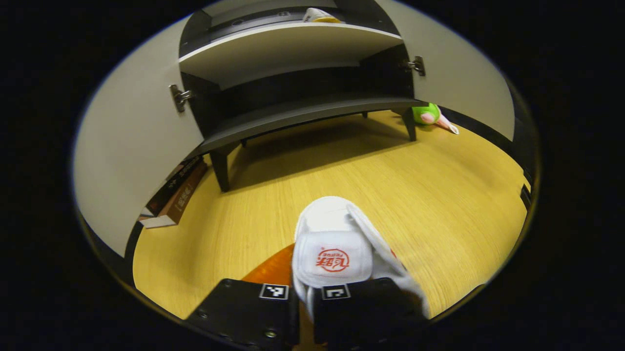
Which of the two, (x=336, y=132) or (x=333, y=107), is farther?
(x=336, y=132)

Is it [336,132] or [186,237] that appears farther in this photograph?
[336,132]

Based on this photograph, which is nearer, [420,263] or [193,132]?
[420,263]

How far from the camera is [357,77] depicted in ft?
1.465

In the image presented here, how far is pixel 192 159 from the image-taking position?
0.384 m

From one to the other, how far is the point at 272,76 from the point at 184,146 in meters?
0.420

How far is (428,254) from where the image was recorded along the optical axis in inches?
4.75

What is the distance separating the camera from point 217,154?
10.15 inches

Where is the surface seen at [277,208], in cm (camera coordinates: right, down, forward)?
(-5.3, 5.4, 23.8)

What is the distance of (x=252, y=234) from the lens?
0.665 feet

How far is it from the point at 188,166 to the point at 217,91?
27.9cm

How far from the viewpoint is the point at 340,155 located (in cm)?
32.7

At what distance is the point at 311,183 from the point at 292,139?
0.792 feet

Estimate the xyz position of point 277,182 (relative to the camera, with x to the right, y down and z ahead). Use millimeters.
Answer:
(-64, 9, 294)

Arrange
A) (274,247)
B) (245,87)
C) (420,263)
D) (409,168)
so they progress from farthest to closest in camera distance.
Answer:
(245,87) > (409,168) > (274,247) > (420,263)

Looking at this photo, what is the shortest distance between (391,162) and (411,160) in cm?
4.7

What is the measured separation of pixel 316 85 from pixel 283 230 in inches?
20.69

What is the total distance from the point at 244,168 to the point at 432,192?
0.406 meters

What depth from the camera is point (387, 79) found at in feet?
0.968

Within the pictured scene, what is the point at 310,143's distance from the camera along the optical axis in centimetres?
40.2

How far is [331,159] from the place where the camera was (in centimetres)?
32.1

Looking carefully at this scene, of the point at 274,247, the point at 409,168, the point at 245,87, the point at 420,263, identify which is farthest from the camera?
the point at 245,87

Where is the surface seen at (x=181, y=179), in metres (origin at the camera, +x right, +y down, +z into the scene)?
(-0.344, 0.003, 0.311)
